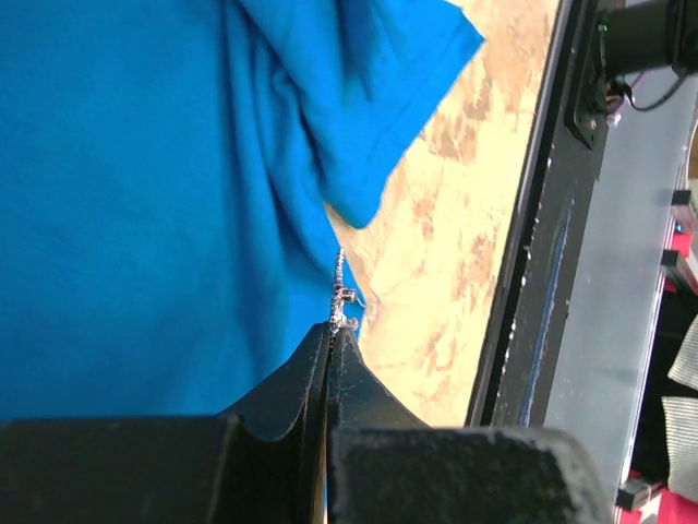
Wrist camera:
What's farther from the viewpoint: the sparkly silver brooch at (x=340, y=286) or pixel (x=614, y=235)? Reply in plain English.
Farther: pixel (x=614, y=235)
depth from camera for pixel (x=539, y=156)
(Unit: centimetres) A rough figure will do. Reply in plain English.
Its depth is about 39 centimetres.
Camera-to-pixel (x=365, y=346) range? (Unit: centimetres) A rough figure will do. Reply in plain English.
Depth: 25 centimetres.
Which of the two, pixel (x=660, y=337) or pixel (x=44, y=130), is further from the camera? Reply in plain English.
Pixel (x=660, y=337) lies farther out.
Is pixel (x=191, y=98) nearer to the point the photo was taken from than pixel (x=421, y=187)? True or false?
true
